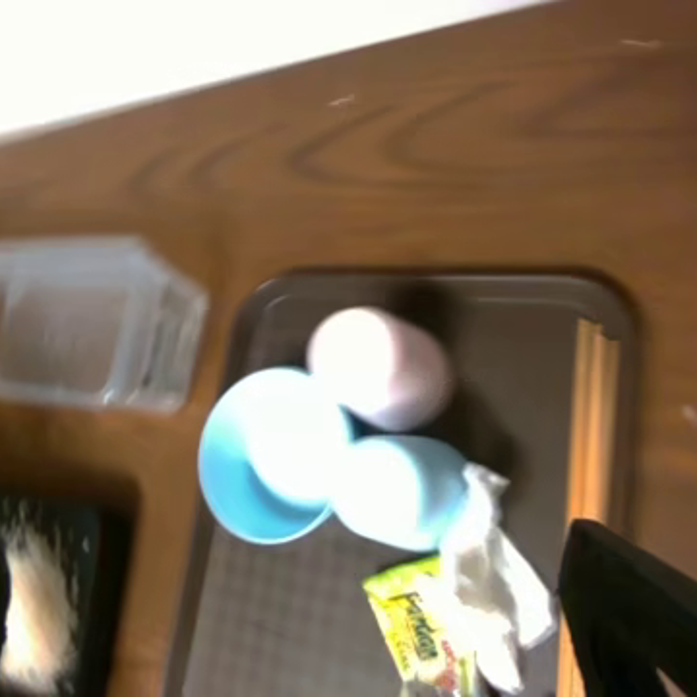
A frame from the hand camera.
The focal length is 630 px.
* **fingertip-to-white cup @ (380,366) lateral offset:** right 0.054 m
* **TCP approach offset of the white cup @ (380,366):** 0.263 m
